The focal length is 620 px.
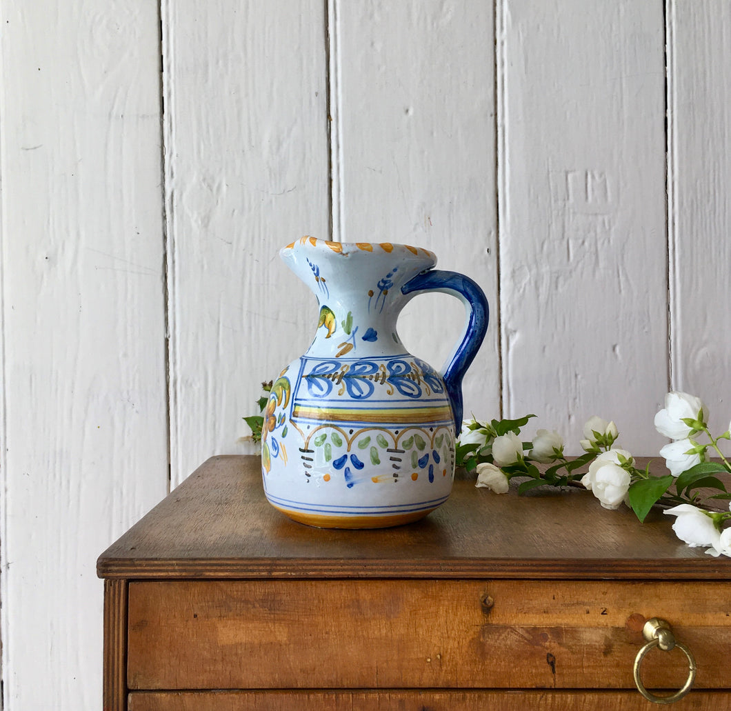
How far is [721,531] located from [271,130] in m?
0.67

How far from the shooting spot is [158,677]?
402mm

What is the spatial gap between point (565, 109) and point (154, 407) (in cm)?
66

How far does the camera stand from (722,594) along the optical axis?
1.32 ft

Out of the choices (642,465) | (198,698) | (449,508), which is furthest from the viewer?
(642,465)

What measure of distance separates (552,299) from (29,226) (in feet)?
2.25

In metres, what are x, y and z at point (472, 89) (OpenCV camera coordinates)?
(0.14, -0.34, 0.80)

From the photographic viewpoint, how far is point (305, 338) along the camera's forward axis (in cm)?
80

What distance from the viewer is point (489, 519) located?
19.7 inches

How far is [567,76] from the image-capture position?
80 centimetres

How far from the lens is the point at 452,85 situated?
31.4 inches

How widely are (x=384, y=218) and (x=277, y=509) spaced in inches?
17.0

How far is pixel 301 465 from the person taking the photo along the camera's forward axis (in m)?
0.46

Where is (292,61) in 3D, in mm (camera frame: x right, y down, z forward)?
(-94, -380, 797)

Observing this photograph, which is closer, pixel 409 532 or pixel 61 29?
pixel 409 532

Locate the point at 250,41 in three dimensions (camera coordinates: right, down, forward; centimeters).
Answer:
(-15, -41, 80)

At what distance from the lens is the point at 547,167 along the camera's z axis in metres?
0.80

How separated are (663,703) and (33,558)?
0.74 meters

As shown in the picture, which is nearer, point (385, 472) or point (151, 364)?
point (385, 472)

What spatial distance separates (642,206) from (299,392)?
569 mm

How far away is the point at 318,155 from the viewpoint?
31.5 inches

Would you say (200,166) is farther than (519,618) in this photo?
Yes

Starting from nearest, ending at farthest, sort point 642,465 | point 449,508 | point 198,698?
point 198,698, point 449,508, point 642,465
